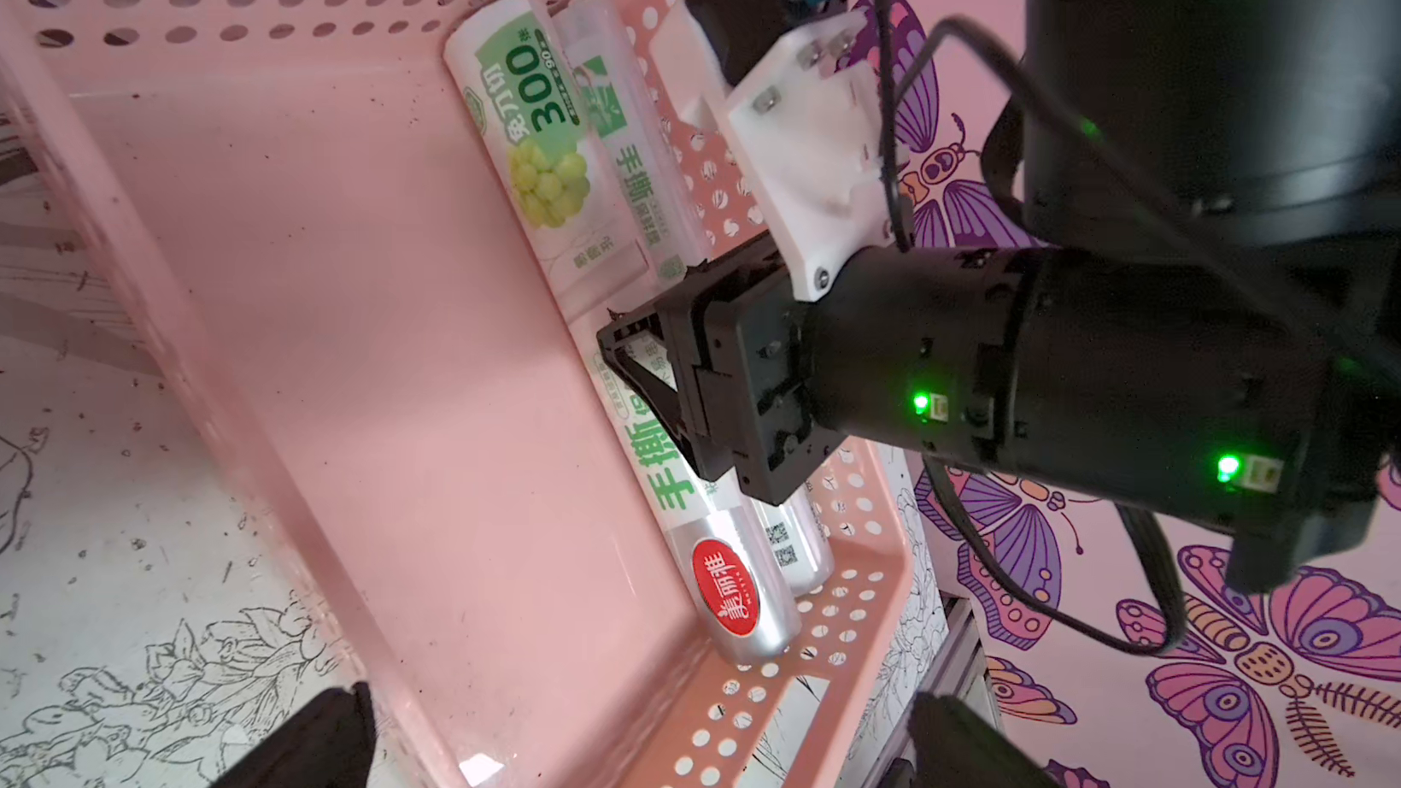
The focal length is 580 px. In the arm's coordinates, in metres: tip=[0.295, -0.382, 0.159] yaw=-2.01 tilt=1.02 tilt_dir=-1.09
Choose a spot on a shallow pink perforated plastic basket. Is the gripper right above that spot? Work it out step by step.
Shallow pink perforated plastic basket: pixel (222, 79)
Going straight down, the gripper lands at: (346, 650)
Offset right in the image ~ -0.063 m
Offset up in the image ~ 0.172 m
Image right, in the arm's axes = (cos(yaw), sin(yaw)) = (cos(-2.01), sin(-2.01)) = (-0.425, -0.905)
Image up, in the arm's axes = (-sin(yaw), cos(yaw)) = (0.905, -0.425)
Move = offset right * image right + offset up * image up = -0.063 * (-0.425, -0.905) + 0.172 * (0.905, -0.425) = (0.182, -0.016) m
Target = tip + move = (0.295, -0.382) + (0.182, -0.016) = (0.477, -0.398) m
Distance to move = sqrt(0.182**2 + (-0.016)**2) = 0.183 m
Lined up (within 0.02 m)? 0.183 >= 0.02, so no
